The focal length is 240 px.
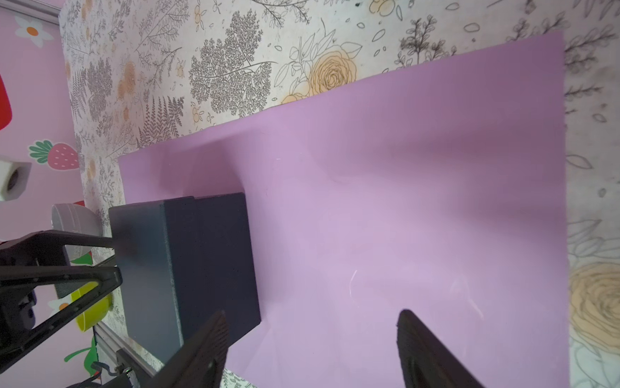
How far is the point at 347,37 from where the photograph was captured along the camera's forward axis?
15.9 cm

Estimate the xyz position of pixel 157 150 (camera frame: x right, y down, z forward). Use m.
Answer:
(-0.215, -0.058, 0.339)

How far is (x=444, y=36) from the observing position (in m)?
0.127

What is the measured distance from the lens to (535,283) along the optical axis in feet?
0.383

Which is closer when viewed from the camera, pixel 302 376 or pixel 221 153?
pixel 302 376

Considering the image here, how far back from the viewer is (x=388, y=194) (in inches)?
6.08

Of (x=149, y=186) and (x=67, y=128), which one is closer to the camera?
(x=149, y=186)

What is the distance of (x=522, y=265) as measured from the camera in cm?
11.9

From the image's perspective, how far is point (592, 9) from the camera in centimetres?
9.6

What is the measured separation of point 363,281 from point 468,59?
14.2 centimetres

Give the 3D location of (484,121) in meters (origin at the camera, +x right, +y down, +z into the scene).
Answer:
(0.090, -0.036, 0.121)

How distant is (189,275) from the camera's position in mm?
188

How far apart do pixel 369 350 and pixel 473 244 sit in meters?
0.103

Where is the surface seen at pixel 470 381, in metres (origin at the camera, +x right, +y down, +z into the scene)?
(0.041, 0.045, 0.062)

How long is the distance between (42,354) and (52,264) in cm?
60.3

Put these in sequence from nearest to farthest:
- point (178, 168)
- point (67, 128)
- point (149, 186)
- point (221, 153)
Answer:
point (221, 153), point (178, 168), point (149, 186), point (67, 128)

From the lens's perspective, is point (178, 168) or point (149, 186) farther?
point (149, 186)

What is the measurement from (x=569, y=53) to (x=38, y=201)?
91.8 cm

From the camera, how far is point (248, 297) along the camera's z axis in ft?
0.768

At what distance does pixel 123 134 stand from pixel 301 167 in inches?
15.25

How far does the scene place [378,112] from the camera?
0.153 m

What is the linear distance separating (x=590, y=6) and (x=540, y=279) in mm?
114

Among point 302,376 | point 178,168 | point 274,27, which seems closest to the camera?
point 274,27
